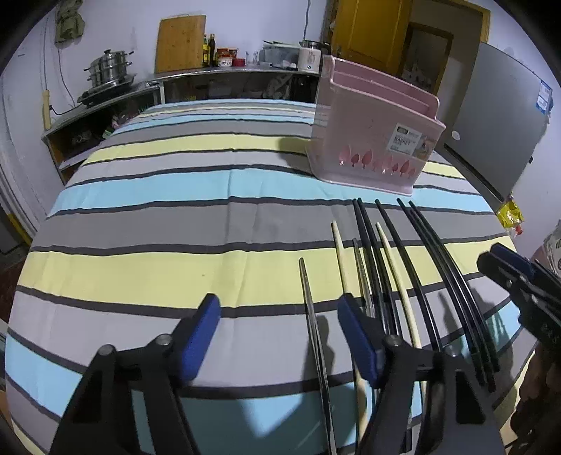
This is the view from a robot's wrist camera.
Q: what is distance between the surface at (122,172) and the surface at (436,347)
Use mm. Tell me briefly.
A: Around 368 millimeters, point to point.
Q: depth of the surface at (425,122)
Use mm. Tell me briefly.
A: Around 165 millimeters.
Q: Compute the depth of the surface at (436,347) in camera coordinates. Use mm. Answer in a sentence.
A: It's 121 millimeters away.
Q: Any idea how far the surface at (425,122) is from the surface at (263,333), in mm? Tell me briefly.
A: About 252 millimeters.
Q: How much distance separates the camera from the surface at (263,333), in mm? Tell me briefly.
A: About 123 millimeters from the camera.
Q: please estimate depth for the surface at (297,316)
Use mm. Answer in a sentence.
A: The camera is 133 millimeters from the surface at (297,316).
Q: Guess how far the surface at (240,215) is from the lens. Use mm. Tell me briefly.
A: 181 millimeters.
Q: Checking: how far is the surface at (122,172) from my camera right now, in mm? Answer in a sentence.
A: That's 205 millimeters.
